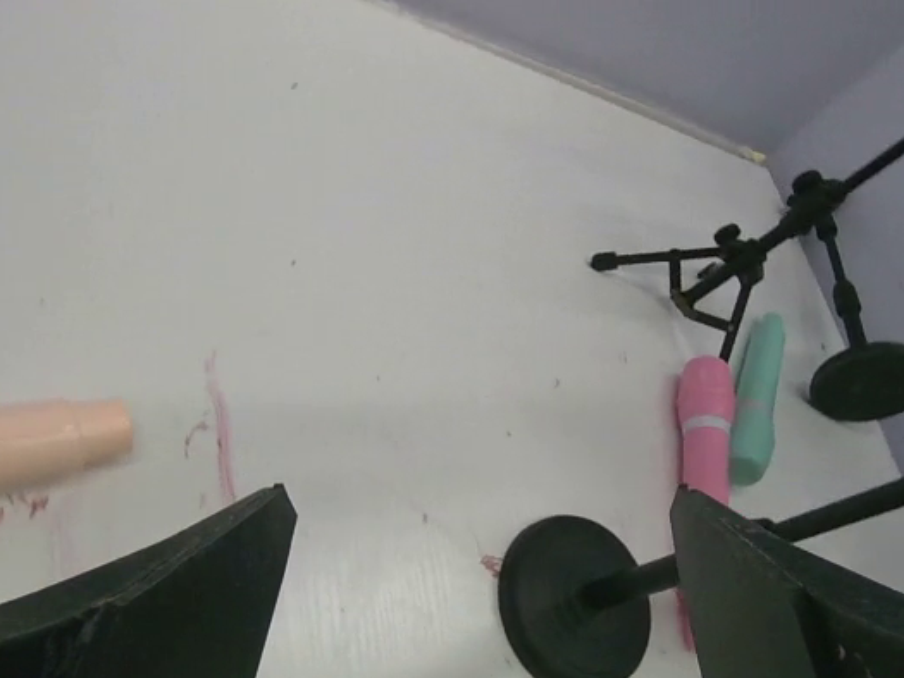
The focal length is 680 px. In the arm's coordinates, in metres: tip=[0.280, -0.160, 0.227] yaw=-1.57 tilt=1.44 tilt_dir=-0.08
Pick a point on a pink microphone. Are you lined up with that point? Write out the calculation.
Pink microphone: at (705, 394)
Spot straight below the gripper: (234, 665)
Error right in the picture ≈ 0.306 m
Error up in the picture ≈ 0.233 m
Picture right, in the arm's axes = (cos(yaw), sin(yaw)) = (cos(-1.57), sin(-1.57)) = (0.001, -1.000)
Picture up, in the arm's axes = (-sin(yaw), cos(yaw)) = (1.000, 0.001)
Move = error right × picture right + error up × picture up = 0.306 × (0.001, -1.000) + 0.233 × (1.000, 0.001) = (0.233, -0.306) m
Goal = tip + move = (0.280, -0.160) + (0.233, -0.306) = (0.513, -0.466) m
Length of the move = √(0.233² + (-0.306)²) = 0.385 m
Lined up (within 0.02 m)? 0.385 ≥ 0.02, so no
